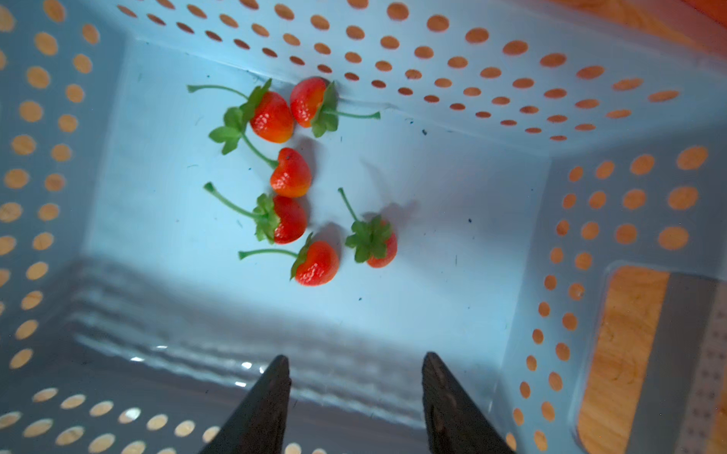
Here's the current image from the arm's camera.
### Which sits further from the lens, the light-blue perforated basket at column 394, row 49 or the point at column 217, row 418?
The point at column 217, row 418.

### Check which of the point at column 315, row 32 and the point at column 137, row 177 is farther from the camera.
The point at column 137, row 177.

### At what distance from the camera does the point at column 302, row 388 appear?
16.6cm.

